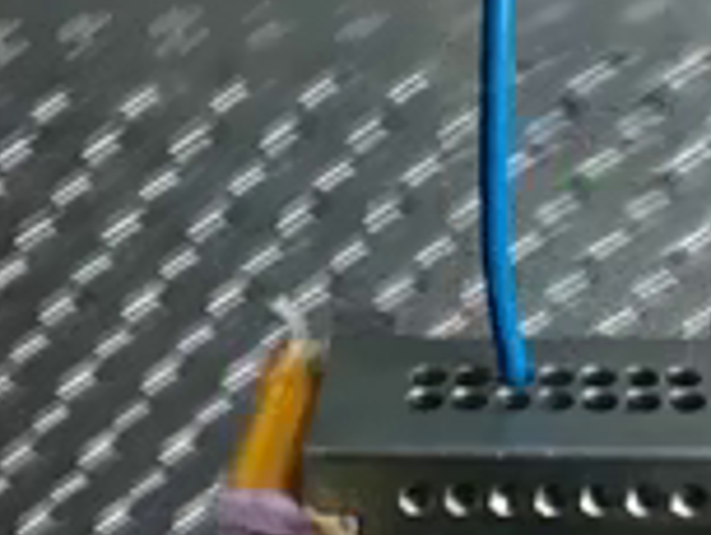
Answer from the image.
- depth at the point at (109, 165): 13 inches
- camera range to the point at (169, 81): 12 inches
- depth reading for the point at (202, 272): 13 inches
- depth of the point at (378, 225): 12 inches
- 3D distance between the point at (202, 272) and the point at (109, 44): 2 inches
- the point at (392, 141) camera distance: 12 inches
